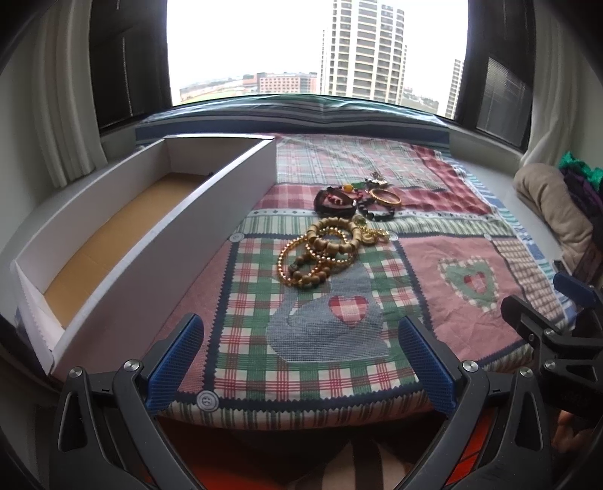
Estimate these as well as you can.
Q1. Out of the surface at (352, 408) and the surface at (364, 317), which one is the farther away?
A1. the surface at (364, 317)

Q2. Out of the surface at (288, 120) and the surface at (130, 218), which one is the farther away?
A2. the surface at (288, 120)

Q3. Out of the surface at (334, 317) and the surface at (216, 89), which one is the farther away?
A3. the surface at (216, 89)

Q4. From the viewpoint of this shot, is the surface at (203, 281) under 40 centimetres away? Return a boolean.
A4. true

